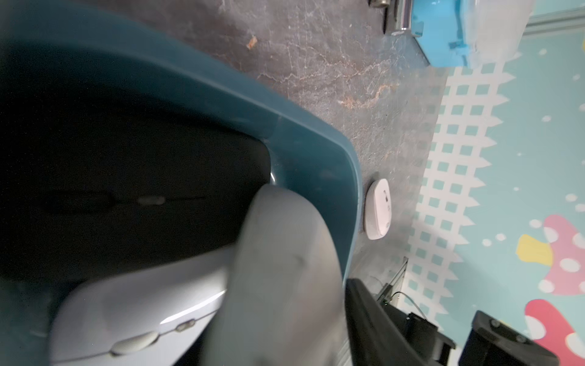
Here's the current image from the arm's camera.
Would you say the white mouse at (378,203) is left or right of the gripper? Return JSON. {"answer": "right"}
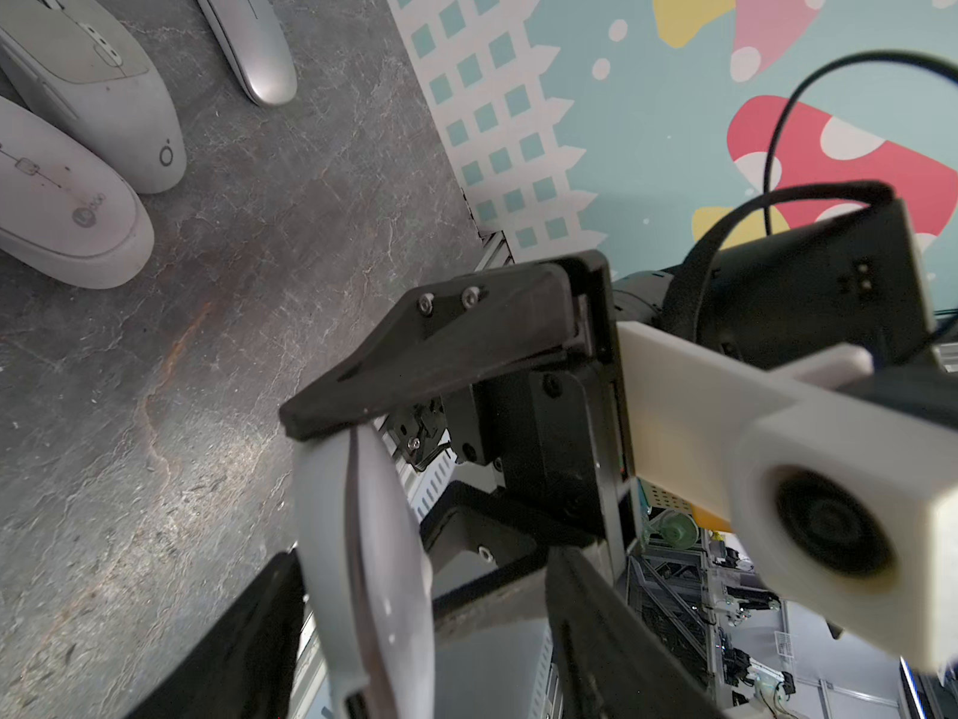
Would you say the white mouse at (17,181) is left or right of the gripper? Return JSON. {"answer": "left"}
